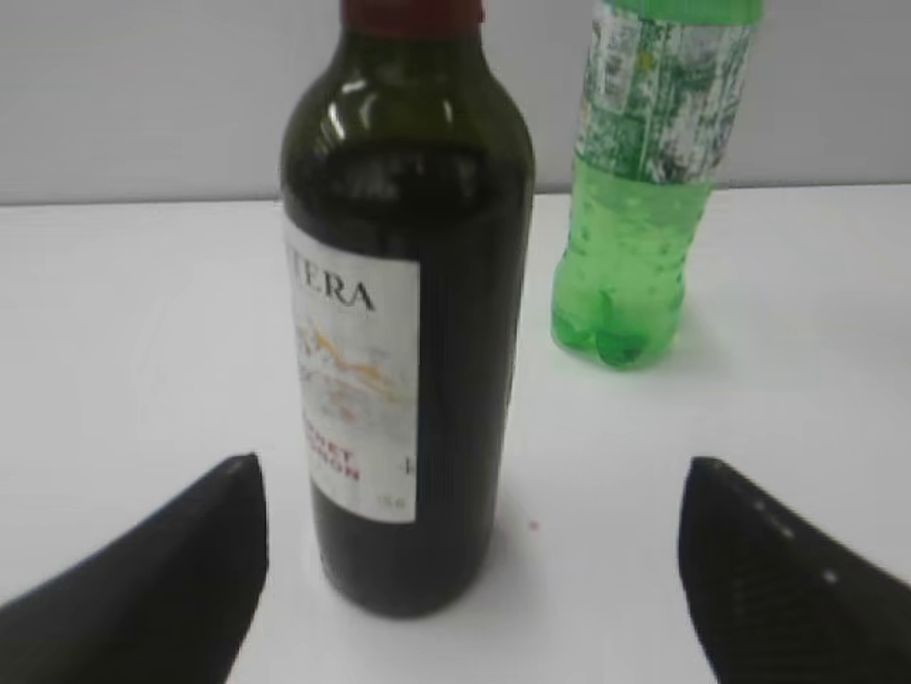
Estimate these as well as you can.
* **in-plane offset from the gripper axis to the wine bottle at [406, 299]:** Left 1.4 centimeters, up 2.4 centimeters.
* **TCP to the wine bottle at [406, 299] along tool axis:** 4.1 centimeters.
